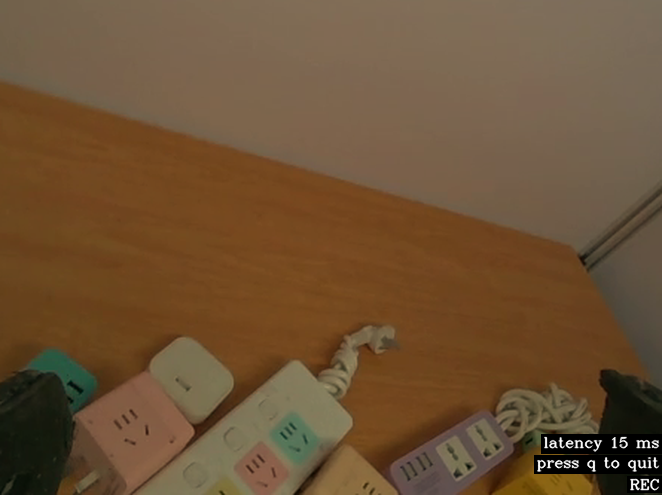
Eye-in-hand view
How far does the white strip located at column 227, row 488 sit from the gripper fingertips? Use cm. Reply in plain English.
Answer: Measured at the fingertips, my distance to the white strip located at column 227, row 488 is 37.4 cm.
